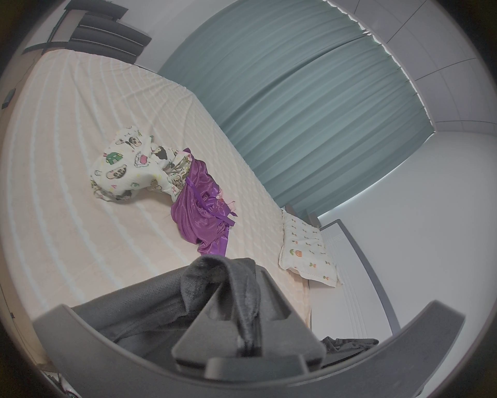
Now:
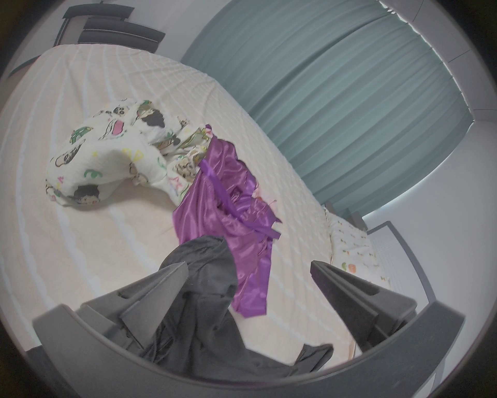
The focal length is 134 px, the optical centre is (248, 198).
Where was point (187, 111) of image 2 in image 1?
[172, 133]
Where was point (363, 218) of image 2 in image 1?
[319, 217]
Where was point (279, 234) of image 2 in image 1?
[233, 222]
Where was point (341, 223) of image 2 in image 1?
[295, 221]
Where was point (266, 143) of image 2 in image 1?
[233, 155]
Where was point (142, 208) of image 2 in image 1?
[153, 203]
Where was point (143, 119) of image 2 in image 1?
[156, 154]
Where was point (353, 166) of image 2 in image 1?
[309, 174]
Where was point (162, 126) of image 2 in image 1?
[166, 158]
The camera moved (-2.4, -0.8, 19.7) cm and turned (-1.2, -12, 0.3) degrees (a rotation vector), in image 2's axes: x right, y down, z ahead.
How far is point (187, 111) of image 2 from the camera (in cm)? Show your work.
Same point in image 1: (172, 133)
Lens distortion: too large to triangulate
Depth ~ 40.0 cm
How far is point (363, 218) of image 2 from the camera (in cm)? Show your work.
Same point in image 1: (319, 217)
Lens distortion: too large to triangulate
Depth ~ 111.9 cm
